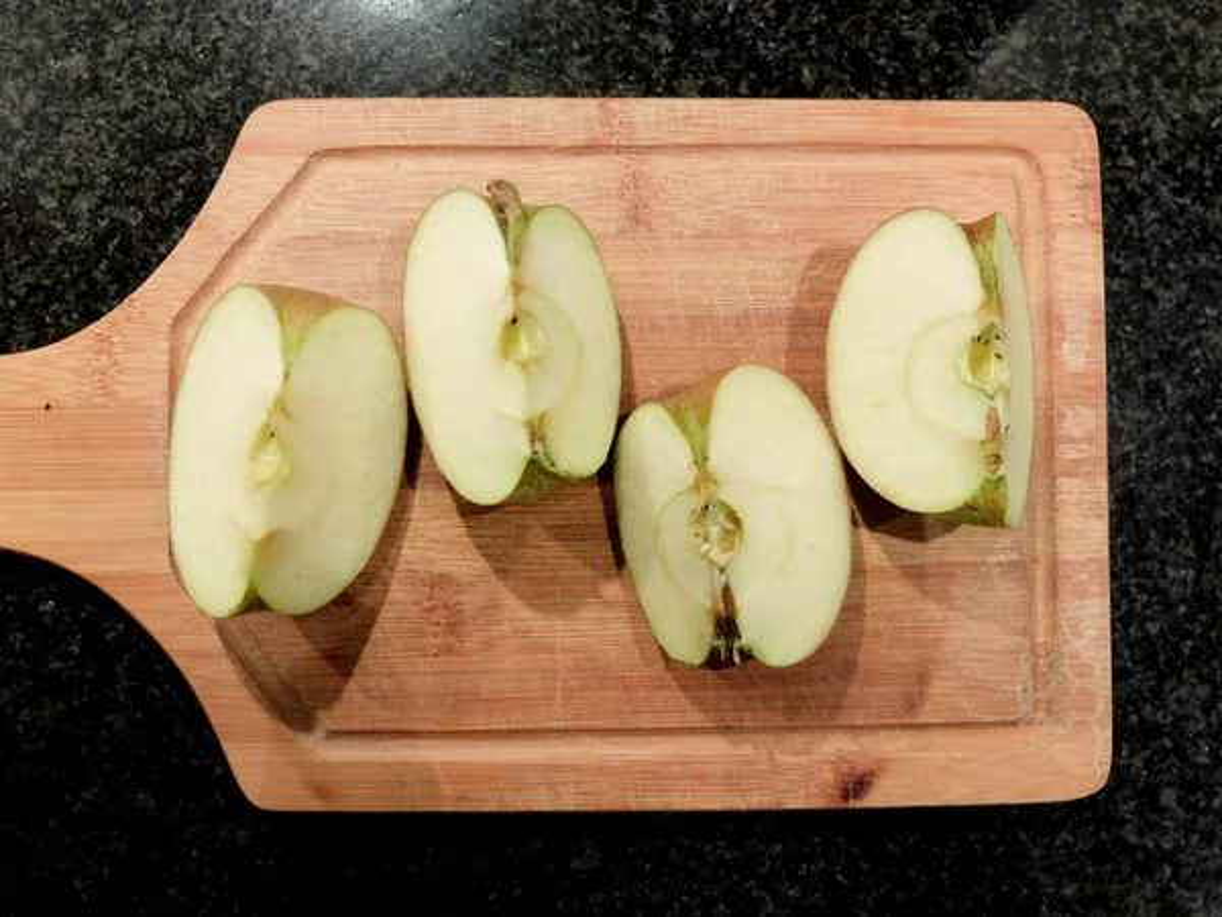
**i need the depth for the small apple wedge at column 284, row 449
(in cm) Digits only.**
36.2

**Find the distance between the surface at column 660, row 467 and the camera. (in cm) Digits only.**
37.5

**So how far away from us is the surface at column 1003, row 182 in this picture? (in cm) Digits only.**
39.7

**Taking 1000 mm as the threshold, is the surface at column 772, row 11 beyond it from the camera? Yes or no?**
no

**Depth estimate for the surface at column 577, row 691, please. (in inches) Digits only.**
15.4

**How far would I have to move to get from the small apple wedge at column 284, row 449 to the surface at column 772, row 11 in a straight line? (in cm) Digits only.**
17.0

